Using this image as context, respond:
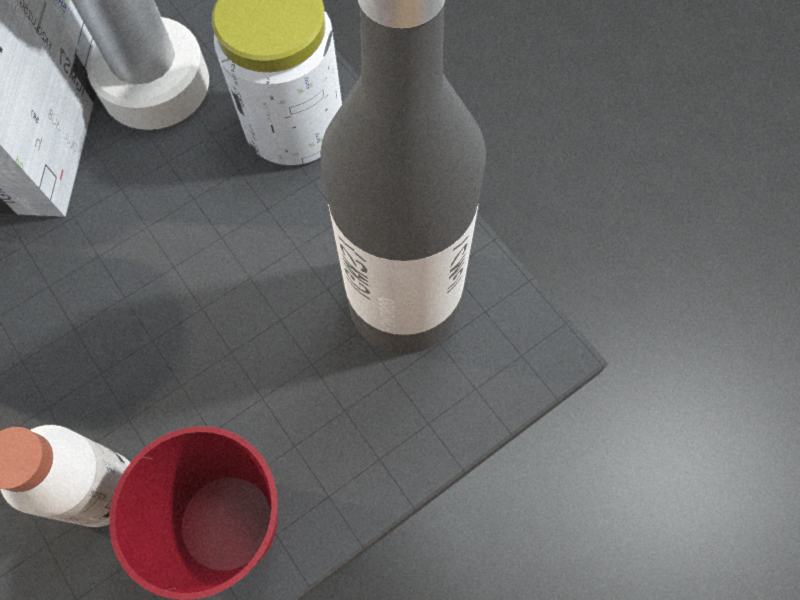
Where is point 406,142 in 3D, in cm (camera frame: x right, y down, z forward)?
(0.3, -6.3, 29.9)

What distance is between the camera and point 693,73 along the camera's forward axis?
1.59m

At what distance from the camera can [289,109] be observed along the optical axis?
0.49 metres

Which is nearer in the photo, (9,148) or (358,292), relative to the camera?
(358,292)

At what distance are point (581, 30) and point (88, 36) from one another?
4.289 ft

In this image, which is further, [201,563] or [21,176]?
[21,176]

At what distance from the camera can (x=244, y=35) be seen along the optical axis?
1.482 feet

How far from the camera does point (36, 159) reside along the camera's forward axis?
498mm

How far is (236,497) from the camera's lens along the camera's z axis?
46.5 centimetres

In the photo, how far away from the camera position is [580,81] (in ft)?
5.22

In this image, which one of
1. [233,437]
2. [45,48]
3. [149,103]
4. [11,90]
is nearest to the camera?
[233,437]

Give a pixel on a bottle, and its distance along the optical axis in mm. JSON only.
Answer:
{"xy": [59, 474], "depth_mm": 382}

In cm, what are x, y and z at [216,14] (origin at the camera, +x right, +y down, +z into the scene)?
(-11.2, -17.4, 45.8)

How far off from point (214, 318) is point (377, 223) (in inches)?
8.73

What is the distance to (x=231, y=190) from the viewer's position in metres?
0.55

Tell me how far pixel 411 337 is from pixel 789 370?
1129 mm

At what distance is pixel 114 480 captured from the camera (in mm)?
435

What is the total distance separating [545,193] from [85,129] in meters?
1.07
